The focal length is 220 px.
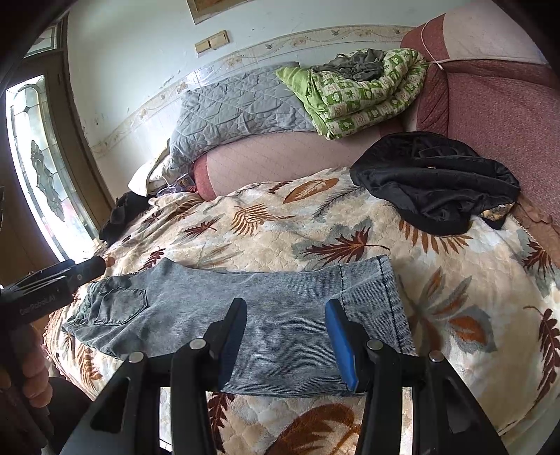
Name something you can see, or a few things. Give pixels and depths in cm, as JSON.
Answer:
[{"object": "cuffs", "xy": [378, 298], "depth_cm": 21.4}]

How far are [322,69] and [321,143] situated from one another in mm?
288

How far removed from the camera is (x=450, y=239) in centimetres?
26.6

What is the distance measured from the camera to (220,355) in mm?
70

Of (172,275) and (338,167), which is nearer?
(172,275)

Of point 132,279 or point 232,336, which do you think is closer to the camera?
point 232,336

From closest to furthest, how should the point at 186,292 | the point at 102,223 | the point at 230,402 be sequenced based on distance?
the point at 230,402 → the point at 186,292 → the point at 102,223

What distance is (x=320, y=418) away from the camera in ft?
0.480

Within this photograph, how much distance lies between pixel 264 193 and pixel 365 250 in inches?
15.01

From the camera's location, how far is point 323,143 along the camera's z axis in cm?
62.2

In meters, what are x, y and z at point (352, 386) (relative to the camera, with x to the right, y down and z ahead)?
(0.025, 0.051, 0.064)

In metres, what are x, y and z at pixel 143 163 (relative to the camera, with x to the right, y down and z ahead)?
(-0.863, -0.514, 1.043)

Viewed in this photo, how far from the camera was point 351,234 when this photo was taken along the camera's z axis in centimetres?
35.4

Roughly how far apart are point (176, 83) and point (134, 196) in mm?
619

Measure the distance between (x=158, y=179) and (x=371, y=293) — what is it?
919 millimetres

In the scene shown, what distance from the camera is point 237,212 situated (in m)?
0.537

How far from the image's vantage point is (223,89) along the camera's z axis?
0.677 m

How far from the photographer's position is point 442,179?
319mm
